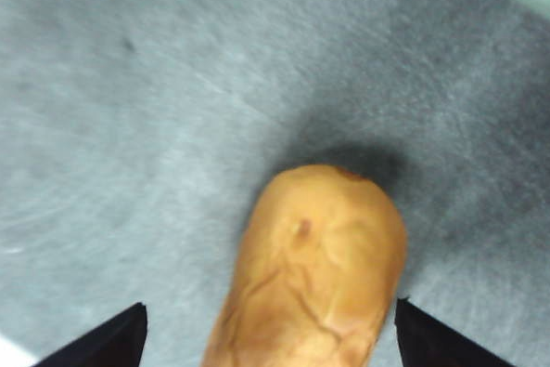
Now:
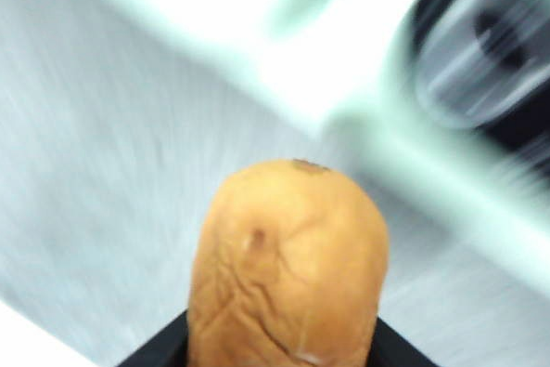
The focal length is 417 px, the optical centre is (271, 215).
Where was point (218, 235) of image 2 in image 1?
moved
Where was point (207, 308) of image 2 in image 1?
moved
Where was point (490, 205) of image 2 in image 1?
out of view
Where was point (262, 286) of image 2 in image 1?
moved
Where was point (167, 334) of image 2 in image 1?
on the gripper
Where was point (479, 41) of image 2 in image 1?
out of view
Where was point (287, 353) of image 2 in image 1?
moved
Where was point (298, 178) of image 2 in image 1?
moved
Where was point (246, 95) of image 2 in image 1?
out of view
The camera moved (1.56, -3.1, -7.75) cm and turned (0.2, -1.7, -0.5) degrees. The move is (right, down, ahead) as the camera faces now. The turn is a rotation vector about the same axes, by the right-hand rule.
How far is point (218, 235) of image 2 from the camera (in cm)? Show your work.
In image 1: it moved, so can't triangulate
Estimated depth: about 9.2 cm
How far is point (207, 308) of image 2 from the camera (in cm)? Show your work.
In image 1: it moved, so can't triangulate
Estimated depth: about 9.2 cm
